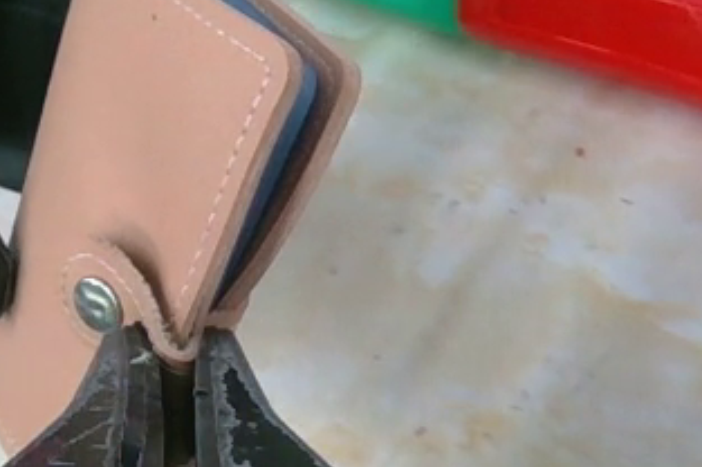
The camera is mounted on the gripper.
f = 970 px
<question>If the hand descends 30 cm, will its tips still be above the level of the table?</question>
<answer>No.</answer>
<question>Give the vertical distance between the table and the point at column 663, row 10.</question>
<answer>4.4 cm.</answer>
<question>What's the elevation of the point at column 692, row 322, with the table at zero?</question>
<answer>0.0 cm.</answer>
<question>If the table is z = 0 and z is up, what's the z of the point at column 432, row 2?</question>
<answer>3.5 cm.</answer>
